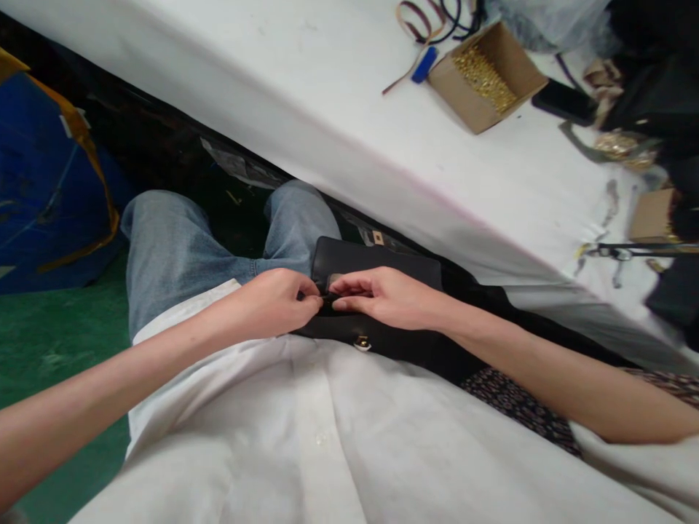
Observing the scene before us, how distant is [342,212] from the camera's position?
1062mm

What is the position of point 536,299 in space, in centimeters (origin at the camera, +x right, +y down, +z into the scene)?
(44.6, 12.1, 64.8)

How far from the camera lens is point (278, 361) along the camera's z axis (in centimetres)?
26.4

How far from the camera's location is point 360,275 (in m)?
0.288

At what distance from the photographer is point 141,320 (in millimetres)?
291

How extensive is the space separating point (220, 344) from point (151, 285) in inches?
9.71

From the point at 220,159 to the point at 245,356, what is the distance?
976 millimetres

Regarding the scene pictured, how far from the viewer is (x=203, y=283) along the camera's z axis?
34.3 centimetres

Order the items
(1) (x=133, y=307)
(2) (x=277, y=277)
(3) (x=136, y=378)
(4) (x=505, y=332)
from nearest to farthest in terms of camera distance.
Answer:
1. (3) (x=136, y=378)
2. (2) (x=277, y=277)
3. (4) (x=505, y=332)
4. (1) (x=133, y=307)

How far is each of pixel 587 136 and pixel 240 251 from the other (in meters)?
1.061

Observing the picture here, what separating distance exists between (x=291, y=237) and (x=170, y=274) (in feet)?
0.700

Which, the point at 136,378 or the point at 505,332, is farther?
the point at 505,332

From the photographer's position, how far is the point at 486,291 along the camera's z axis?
1.360 metres

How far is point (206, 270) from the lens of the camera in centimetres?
35.0

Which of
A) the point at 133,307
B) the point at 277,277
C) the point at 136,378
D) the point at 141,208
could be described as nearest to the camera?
the point at 136,378

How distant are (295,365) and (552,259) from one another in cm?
51.8

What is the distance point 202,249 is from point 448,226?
44.9 centimetres

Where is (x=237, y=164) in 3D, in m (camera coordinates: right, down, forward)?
(-0.462, -0.529, 0.851)

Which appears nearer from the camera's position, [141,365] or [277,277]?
[141,365]

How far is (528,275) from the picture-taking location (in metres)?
0.547

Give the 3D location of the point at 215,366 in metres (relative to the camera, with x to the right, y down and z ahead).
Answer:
(-0.169, 0.174, 0.259)

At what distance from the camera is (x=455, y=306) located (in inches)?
9.88

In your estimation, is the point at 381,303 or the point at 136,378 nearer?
the point at 136,378
